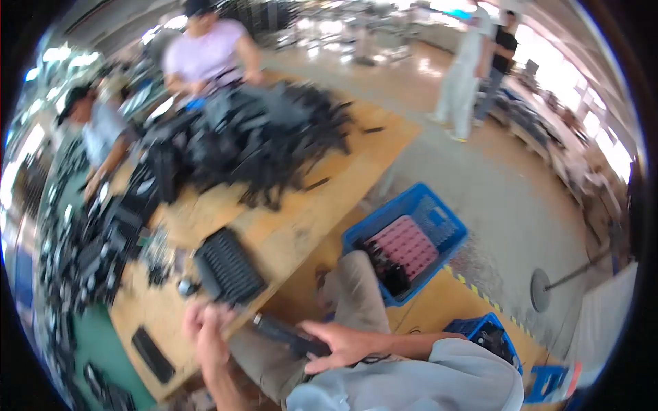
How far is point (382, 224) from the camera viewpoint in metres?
1.146

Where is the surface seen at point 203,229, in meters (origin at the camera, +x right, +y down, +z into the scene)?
(-0.308, 0.051, 0.479)

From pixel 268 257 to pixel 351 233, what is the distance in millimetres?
619

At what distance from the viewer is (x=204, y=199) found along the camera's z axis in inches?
20.36

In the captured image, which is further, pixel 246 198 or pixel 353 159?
pixel 353 159

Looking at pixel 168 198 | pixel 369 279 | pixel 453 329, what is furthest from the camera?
pixel 453 329

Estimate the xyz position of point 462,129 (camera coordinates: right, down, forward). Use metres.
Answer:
(1.379, -0.793, 1.647)

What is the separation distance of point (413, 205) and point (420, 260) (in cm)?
33.7

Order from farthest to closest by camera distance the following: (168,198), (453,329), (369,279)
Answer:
(453,329)
(369,279)
(168,198)

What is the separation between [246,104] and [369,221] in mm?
753

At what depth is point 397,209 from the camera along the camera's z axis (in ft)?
3.660

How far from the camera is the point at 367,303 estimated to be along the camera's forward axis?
59.8 cm

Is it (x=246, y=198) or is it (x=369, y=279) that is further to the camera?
(x=369, y=279)

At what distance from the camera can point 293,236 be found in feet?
1.556

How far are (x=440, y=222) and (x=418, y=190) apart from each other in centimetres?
23.5

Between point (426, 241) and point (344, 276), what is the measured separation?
77.7cm

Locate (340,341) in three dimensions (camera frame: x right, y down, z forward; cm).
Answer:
(2.9, 21.8, 29.8)

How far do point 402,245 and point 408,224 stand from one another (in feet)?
0.549

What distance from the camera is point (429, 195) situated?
1085mm

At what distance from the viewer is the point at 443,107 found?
160.0 cm

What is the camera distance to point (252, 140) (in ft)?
1.562

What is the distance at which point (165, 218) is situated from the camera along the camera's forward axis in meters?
0.498

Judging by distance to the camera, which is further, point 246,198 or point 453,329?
point 453,329
